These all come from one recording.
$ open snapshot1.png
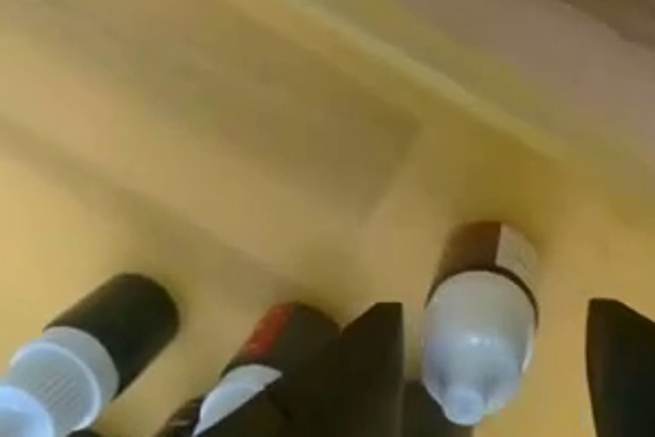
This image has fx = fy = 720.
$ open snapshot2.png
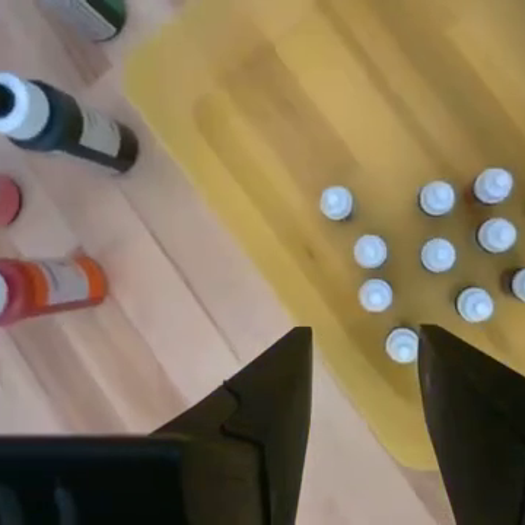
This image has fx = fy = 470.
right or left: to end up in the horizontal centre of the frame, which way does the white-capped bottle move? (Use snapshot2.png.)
Left
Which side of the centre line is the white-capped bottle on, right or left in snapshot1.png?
Right
